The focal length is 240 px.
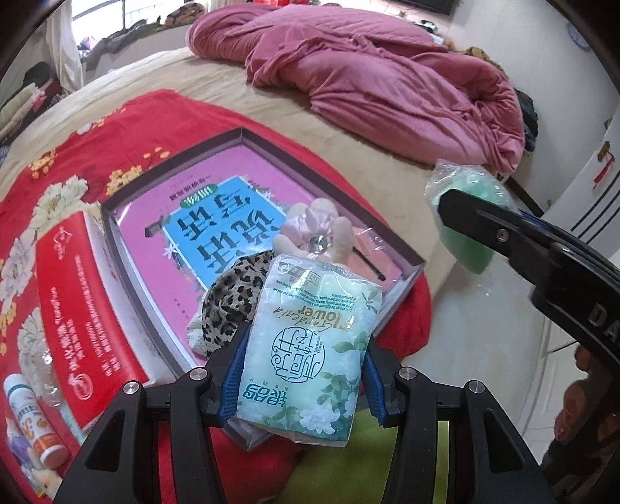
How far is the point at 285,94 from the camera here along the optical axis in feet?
1.50

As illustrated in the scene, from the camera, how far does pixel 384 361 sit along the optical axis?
0.282 ft

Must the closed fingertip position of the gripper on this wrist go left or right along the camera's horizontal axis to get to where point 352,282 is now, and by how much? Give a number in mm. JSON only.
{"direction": "right", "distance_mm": 21}

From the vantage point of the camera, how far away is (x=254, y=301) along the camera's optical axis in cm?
13.8

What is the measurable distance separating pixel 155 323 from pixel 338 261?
0.17 meters

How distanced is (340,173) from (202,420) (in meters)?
0.32

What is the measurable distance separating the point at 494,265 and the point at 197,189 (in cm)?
130.3

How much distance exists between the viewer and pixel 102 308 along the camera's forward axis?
0.11 meters

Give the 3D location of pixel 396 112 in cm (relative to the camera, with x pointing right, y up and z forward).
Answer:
(15.2, 25.6, 32.1)

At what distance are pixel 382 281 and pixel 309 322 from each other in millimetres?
132

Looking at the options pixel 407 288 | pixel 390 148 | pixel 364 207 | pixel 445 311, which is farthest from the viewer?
pixel 445 311

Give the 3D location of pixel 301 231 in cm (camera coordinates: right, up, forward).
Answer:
(-0.4, 2.9, 20.1)

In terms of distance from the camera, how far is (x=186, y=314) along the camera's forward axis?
0.628 feet

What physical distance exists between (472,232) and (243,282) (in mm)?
127

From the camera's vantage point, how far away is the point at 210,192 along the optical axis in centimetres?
26.1

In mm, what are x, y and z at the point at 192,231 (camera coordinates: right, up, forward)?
(-120, 36, 232)

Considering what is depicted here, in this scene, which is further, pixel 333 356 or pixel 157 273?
pixel 157 273

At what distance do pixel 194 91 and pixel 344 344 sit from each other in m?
0.68

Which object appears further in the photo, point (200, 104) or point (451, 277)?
point (451, 277)

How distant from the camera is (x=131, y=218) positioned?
227mm

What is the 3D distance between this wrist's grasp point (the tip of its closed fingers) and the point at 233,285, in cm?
5.1

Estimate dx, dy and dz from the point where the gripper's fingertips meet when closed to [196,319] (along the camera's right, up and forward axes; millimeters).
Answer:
(-87, -8, 44)

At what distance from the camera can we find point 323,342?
94 mm

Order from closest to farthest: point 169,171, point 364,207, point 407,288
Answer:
point 407,288 < point 364,207 < point 169,171

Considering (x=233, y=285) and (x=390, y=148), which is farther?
(x=390, y=148)

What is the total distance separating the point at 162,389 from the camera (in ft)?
0.22

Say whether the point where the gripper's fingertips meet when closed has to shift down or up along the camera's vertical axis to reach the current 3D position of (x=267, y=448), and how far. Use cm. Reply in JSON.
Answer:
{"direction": "down", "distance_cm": 10.7}
